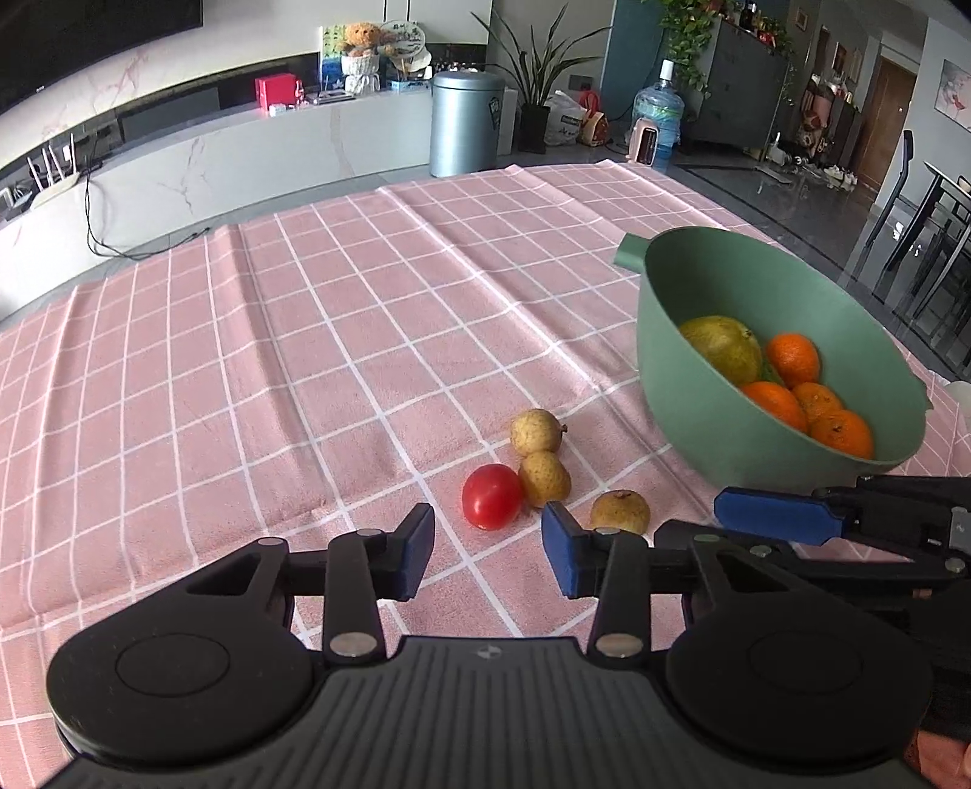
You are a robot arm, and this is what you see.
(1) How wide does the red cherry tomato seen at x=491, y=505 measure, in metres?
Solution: 0.027 m
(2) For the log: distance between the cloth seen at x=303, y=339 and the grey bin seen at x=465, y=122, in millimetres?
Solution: 1377 mm
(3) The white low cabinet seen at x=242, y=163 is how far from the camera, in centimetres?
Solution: 117.6 cm
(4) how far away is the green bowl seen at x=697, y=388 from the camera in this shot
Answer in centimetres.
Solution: 17.7 cm
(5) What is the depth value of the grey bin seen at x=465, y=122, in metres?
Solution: 1.308 m
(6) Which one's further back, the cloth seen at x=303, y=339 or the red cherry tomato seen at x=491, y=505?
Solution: the cloth
